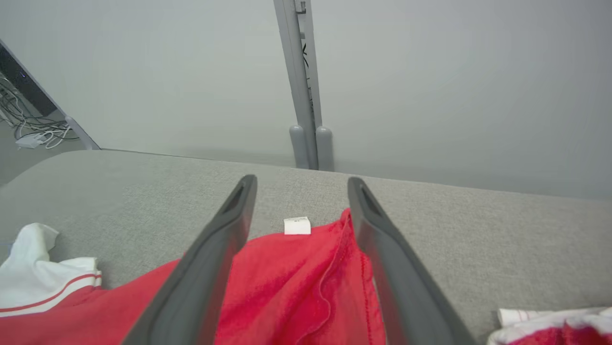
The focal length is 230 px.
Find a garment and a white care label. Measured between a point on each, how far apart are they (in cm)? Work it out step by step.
Garment: at (526, 321), depth: about 14.5 cm
White care label: at (296, 224), depth: about 24.3 cm
Difference in the image plane: about 16.0 cm
Depth difference = 24.3 - 14.5 = 9.8 cm
Distance = sqrt(difference in the image plane^2 + depth difference^2) = sqrt(16.0^2 + 9.8^2) = 18.8 cm
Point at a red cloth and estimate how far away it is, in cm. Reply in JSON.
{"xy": [300, 300], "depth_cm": 17.6}
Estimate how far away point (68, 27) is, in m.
0.60
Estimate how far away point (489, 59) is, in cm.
37.1
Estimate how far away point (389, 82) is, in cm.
45.1
